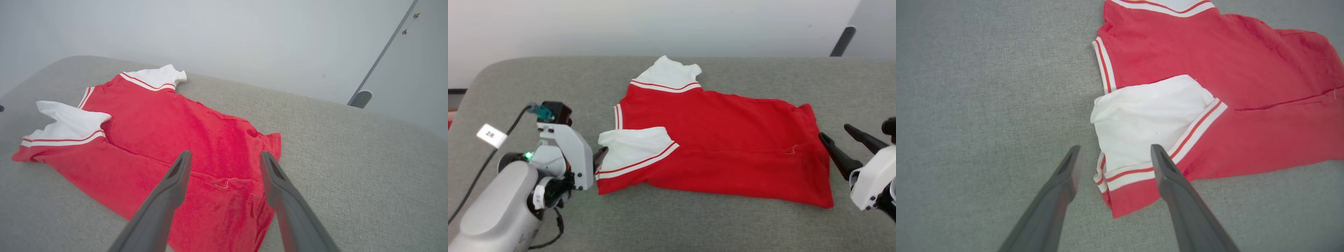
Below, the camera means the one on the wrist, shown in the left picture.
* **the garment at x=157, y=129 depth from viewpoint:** 30.5 cm
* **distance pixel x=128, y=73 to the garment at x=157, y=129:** 18.7 cm
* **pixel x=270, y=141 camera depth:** 28.2 cm
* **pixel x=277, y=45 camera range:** 48.3 cm
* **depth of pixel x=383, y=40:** 38.0 cm
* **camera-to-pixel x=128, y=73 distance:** 39.7 cm
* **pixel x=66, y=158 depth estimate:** 26.5 cm
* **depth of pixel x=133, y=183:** 24.4 cm
